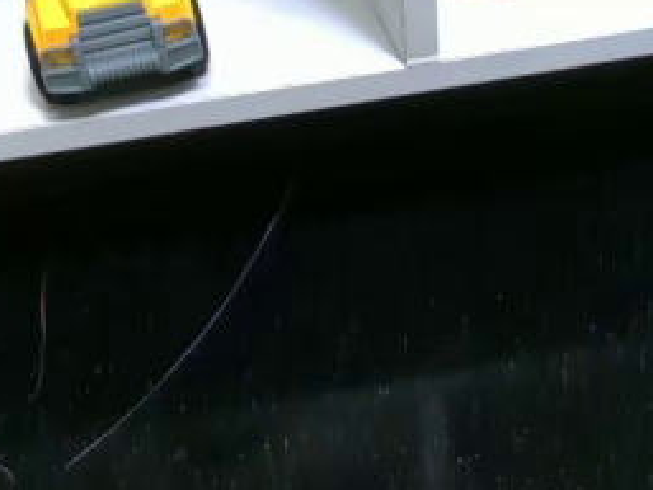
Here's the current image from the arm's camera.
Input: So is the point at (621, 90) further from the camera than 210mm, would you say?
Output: yes
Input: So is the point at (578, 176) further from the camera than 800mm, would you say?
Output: no
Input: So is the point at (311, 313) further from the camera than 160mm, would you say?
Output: yes
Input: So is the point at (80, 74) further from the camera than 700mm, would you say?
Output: no
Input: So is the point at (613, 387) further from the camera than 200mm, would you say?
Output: yes
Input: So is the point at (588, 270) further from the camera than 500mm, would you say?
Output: no
